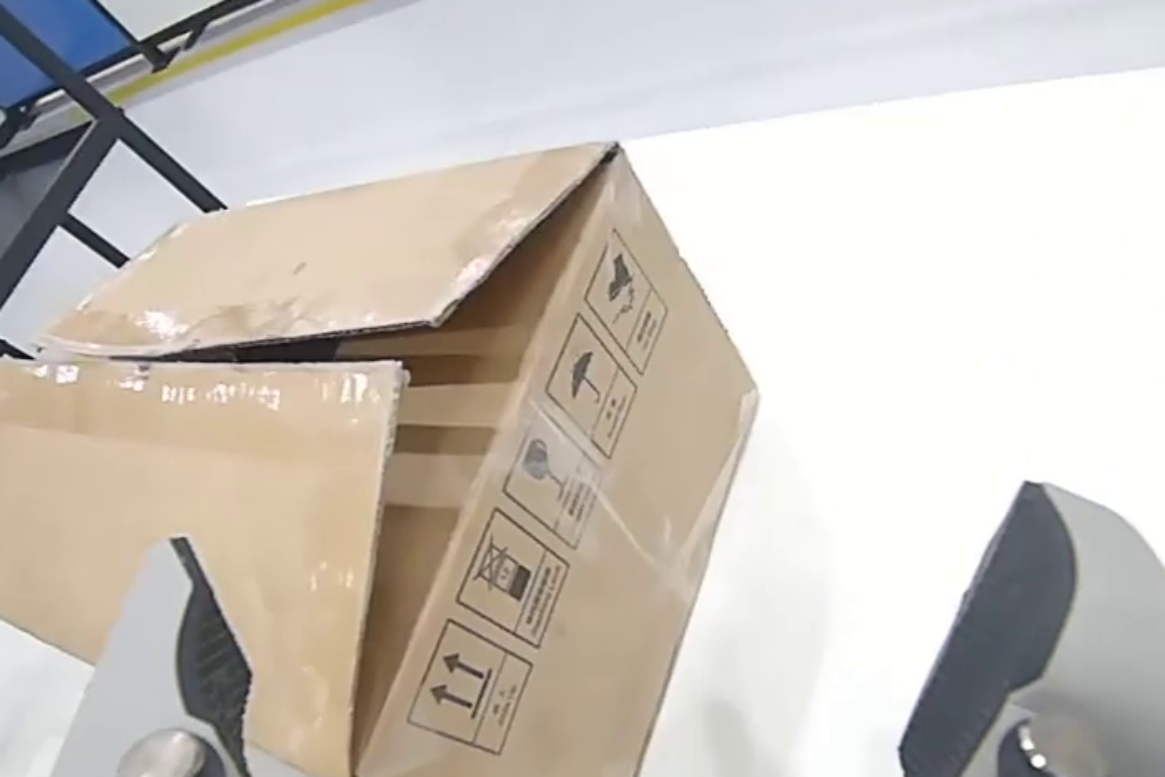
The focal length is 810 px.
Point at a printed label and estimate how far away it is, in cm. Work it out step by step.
Location: (471, 687)
Edge pixels: (451, 740), (488, 638)
Size in pixels = sqrt((488 - 451)^2 + (740 - 638)^2) = 109 px
Physical size ≈ 3.3 cm
Depth = focal length * physical size / size in pixels = 810 * 3.3 / 109 = 24.5 cm
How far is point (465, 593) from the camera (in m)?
0.257
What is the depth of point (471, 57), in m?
2.237
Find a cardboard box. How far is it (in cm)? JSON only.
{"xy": [486, 529], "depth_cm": 26.2}
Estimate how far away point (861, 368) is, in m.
0.401
